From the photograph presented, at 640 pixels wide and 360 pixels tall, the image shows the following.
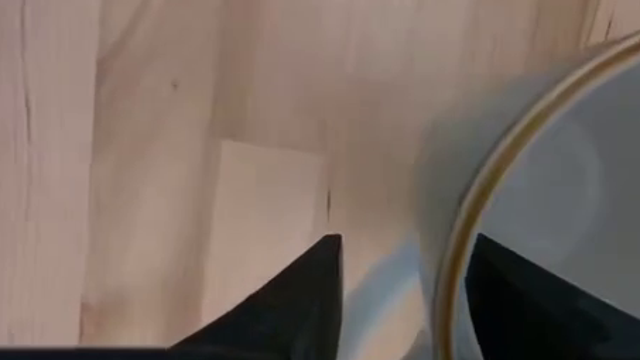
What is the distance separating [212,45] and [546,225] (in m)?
0.148

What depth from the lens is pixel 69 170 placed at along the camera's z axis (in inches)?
7.71

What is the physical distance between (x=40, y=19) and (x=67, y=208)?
75 millimetres

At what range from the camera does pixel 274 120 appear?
184 millimetres

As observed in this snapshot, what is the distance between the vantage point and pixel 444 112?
0.177 m

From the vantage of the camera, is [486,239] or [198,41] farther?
[198,41]

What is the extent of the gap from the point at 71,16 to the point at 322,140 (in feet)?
0.353

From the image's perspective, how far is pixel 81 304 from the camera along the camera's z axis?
0.206m

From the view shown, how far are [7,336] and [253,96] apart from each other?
0.150 metres

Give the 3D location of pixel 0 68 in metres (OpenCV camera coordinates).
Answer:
(-0.124, -0.044, 0.191)

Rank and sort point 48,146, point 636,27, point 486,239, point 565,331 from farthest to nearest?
point 48,146 → point 636,27 → point 486,239 → point 565,331

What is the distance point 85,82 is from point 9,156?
0.045 metres

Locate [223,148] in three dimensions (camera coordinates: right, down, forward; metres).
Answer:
(-0.038, -0.012, 0.188)

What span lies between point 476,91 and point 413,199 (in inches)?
1.97

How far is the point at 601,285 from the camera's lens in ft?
0.565

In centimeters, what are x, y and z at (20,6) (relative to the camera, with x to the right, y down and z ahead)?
(-11.4, -6.7, 18.6)

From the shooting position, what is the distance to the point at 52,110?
192 millimetres

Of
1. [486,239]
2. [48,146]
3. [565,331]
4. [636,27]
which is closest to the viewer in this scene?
[565,331]

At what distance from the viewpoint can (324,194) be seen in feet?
0.615

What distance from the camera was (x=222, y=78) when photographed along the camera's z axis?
7.21 inches

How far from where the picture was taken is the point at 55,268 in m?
0.204

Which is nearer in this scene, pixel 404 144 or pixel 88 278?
pixel 404 144

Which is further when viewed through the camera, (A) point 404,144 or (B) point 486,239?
(A) point 404,144
